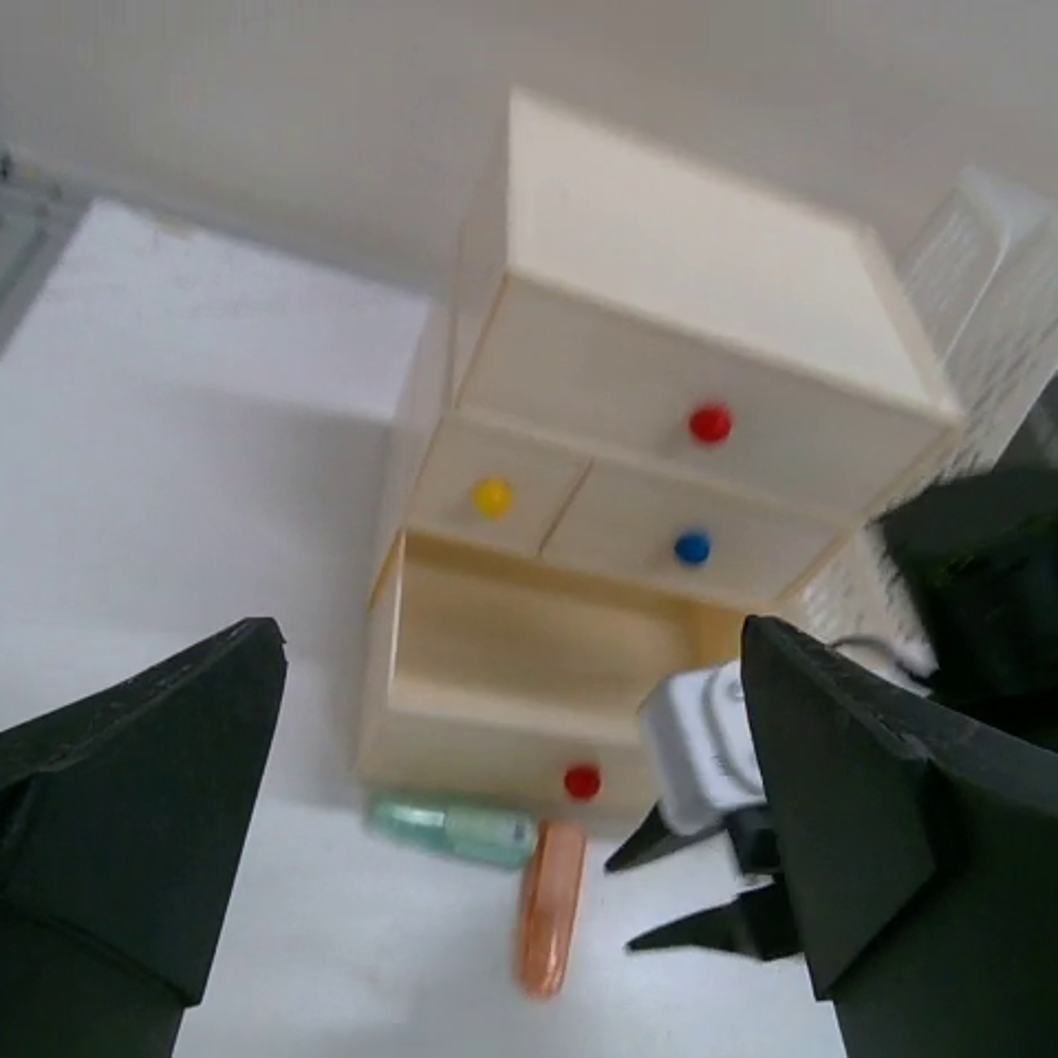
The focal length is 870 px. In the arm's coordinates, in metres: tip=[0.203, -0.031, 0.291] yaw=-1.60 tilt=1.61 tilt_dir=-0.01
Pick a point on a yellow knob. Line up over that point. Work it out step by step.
Yellow knob: pixel (492, 497)
Where the gripper would land: (282, 1019)
Gap right in the image ~ 0.046 m
Gap up in the image ~ 0.207 m
Image right, in the arm's axes = (cos(yaw), sin(yaw)) = (cos(-1.60), sin(-1.60)) = (-0.029, -1.000)
Image up, in the arm's axes = (-sin(yaw), cos(yaw)) = (1.000, -0.029)
Move = gap right * image right + gap up * image up = 0.046 * (-0.029, -1.000) + 0.207 * (1.000, -0.029) = (0.206, -0.052) m
Goal = tip + move = (0.203, -0.031) + (0.206, -0.052) = (0.409, -0.083) m
Distance to move = sqrt(0.206**2 + (-0.052)**2) = 0.212 m
Lined up to begin with (within 0.02 m)? 0.212 >= 0.02, so no
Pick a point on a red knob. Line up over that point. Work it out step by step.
Red knob: pixel (713, 419)
Where the gripper would land: (282, 1019)
Gap right in the image ~ 0.123 m
Gap up in the image ~ 0.209 m
Image right, in the arm's axes = (cos(yaw), sin(yaw)) = (cos(-1.60), sin(-1.60)) = (-0.029, -1.000)
Image up, in the arm's axes = (-sin(yaw), cos(yaw)) = (1.000, -0.029)
Move = gap right * image right + gap up * image up = 0.123 * (-0.029, -1.000) + 0.209 * (1.000, -0.029) = (0.205, -0.129) m
Goal = tip + move = (0.203, -0.031) + (0.205, -0.129) = (0.408, -0.160) m
Distance to move = sqrt(0.205**2 + (-0.129)**2) = 0.242 m
Lined up to begin with (within 0.02 m)? 0.242 >= 0.02, so no
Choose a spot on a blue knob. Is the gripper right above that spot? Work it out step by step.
Blue knob: pixel (693, 549)
Where the gripper would land: (282, 1019)
Gap right in the image ~ 0.157 m
Gap up in the image ~ 0.210 m
Image right, in the arm's axes = (cos(yaw), sin(yaw)) = (cos(-1.60), sin(-1.60)) = (-0.029, -1.000)
Image up, in the arm's axes = (-sin(yaw), cos(yaw)) = (1.000, -0.029)
Move = gap right * image right + gap up * image up = 0.157 * (-0.029, -1.000) + 0.210 * (1.000, -0.029) = (0.205, -0.163) m
Goal = tip + move = (0.203, -0.031) + (0.205, -0.163) = (0.408, -0.194) m
Distance to move = sqrt(0.205**2 + (-0.163)**2) = 0.262 m
Lined up (within 0.02 m)? 0.262 >= 0.02, so no
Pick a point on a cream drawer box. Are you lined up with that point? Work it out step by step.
Cream drawer box: pixel (662, 309)
Where the gripper would land: (282, 1019)
Gap right in the image ~ 0.082 m
Gap up in the image ~ 0.222 m
Image right, in the arm's axes = (cos(yaw), sin(yaw)) = (cos(-1.60), sin(-1.60)) = (-0.029, -1.000)
Image up, in the arm's axes = (-sin(yaw), cos(yaw)) = (1.000, -0.029)
Move = gap right * image right + gap up * image up = 0.082 * (-0.029, -1.000) + 0.222 * (1.000, -0.029) = (0.220, -0.088) m
Goal = tip + move = (0.203, -0.031) + (0.220, -0.088) = (0.423, -0.119) m
Distance to move = sqrt(0.220**2 + (-0.088)**2) = 0.237 m
Lined up (within 0.02 m)? 0.237 >= 0.02, so no
